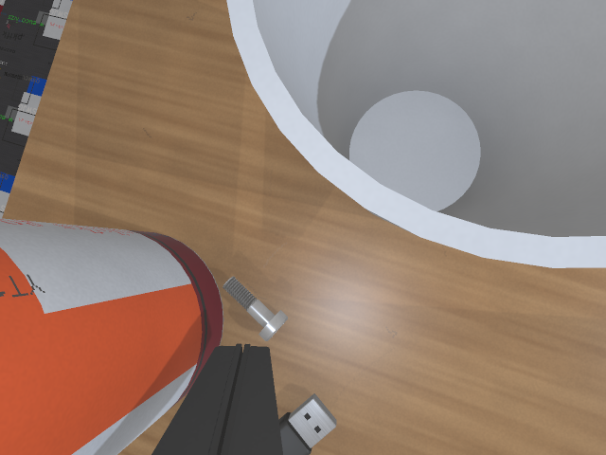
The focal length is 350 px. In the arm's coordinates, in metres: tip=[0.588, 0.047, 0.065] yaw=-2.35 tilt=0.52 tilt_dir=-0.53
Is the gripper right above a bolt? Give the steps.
Bolt: at (256, 308)
Where the gripper would land: (265, 337)
Gap right in the picture ≈ -0.003 m
Gap up in the picture ≈ 0.009 m
Picture right, in the arm's axes = (cos(yaw), sin(yaw)) = (cos(-2.35), sin(-2.35)) = (-0.703, -0.711)
Picture up, in the arm's axes = (-sin(yaw), cos(yaw)) = (0.711, -0.703)
Move = gap right * picture right + gap up * picture up = -0.003 * (-0.703, -0.711) + 0.009 * (0.711, -0.703) = (0.009, -0.004) m
Goal = tip + move = (0.588, 0.047) + (0.009, -0.004) = (0.597, 0.043) m
Distance to move = sqrt(0.009^2 + (-0.004)^2) = 0.010 m
Lined up (within 0.02 m)? 0.010 < 0.02, so yes
